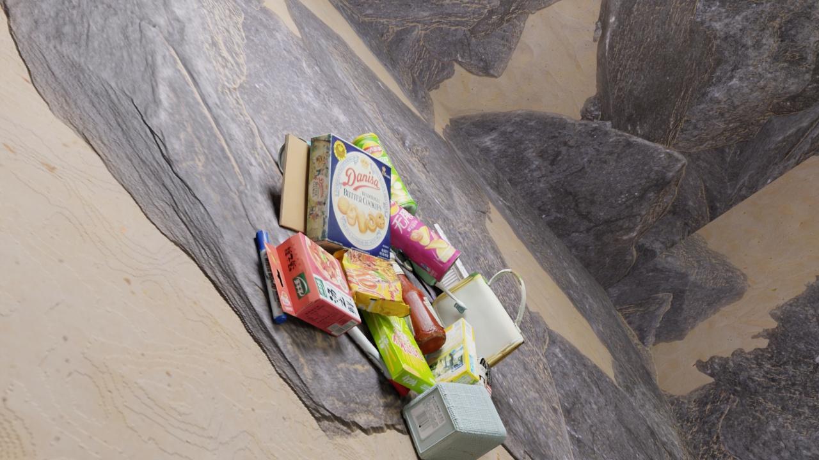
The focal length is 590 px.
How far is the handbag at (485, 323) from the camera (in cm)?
110.7
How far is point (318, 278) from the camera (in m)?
0.758
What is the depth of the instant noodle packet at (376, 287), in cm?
89.2
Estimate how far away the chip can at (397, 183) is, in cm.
129.1
